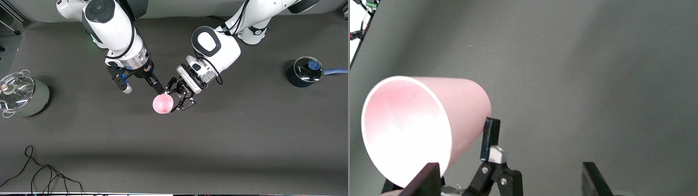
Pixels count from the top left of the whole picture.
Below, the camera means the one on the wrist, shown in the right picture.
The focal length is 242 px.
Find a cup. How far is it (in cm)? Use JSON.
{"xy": [428, 119], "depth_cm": 20.7}
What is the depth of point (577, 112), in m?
0.55
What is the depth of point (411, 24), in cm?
57.1
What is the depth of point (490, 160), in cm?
20.4
